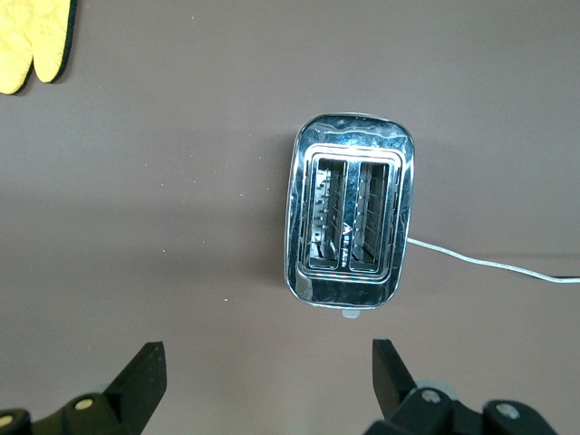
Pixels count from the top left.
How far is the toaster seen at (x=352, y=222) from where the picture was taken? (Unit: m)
0.438m.
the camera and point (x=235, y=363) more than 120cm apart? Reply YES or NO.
NO.
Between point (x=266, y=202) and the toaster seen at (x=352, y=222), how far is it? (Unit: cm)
22.4cm.
